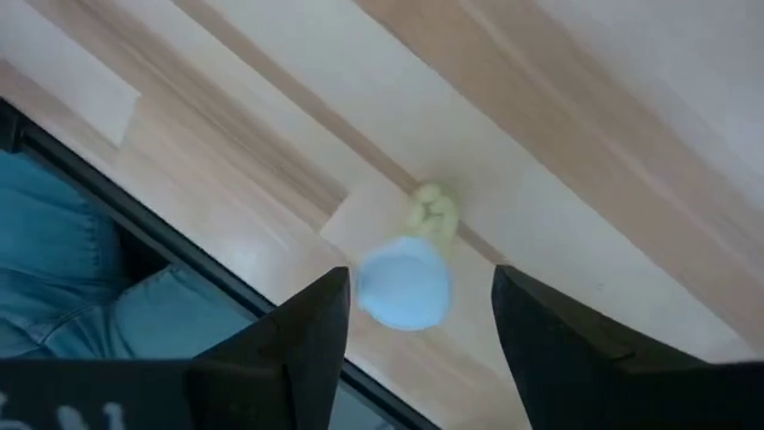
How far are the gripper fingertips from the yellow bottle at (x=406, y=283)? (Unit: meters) About 0.005 m straight-line.
